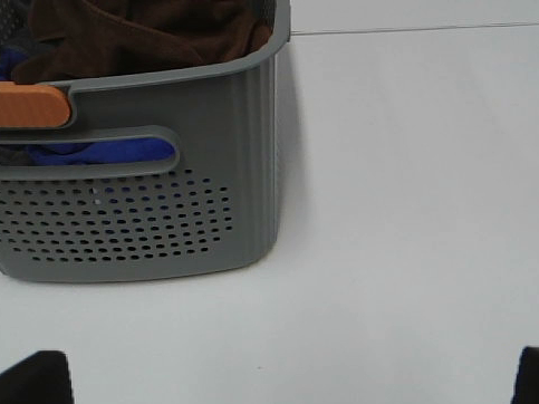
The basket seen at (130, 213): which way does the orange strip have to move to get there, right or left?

right

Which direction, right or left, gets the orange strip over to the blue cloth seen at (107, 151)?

right

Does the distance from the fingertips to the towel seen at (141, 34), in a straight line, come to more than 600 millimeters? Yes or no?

no

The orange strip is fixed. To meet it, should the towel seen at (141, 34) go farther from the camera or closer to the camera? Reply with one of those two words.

closer

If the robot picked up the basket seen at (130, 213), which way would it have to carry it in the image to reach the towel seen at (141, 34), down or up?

up

